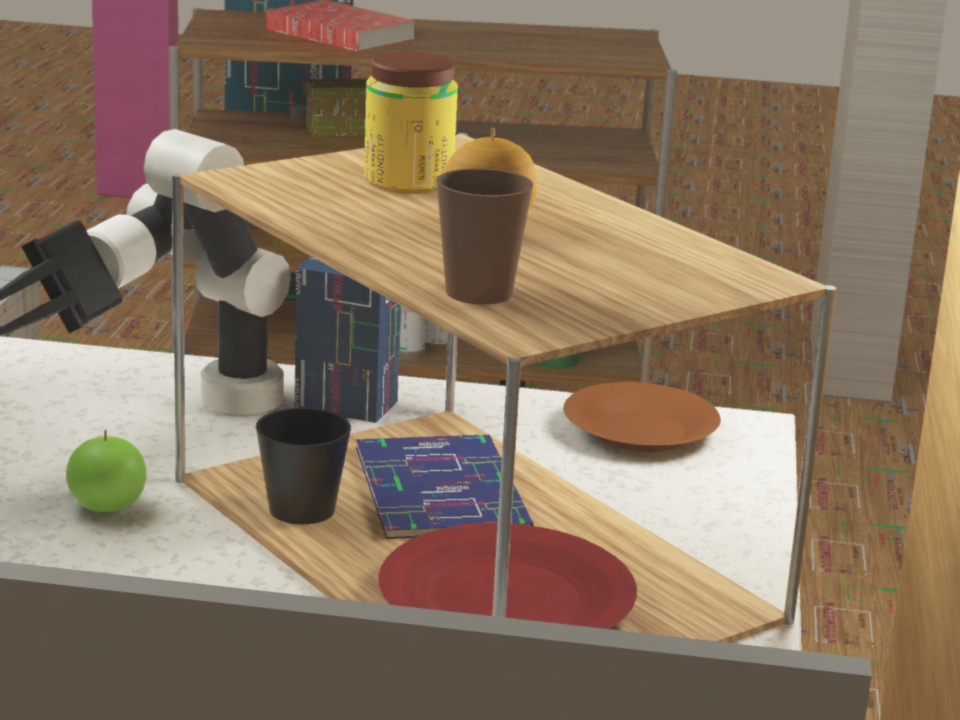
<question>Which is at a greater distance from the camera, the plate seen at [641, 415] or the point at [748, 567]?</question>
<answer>plate seen at [641, 415]</answer>
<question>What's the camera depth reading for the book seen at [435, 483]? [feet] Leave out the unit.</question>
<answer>5.8</answer>
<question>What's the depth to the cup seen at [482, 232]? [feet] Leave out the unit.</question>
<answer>4.6</answer>
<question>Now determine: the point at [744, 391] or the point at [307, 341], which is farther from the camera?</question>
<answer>point at [744, 391]</answer>
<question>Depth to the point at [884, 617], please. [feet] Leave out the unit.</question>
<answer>9.7</answer>
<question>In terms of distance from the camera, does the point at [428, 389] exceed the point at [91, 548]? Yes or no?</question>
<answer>yes</answer>
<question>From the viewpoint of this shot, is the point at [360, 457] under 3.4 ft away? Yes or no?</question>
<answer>no</answer>
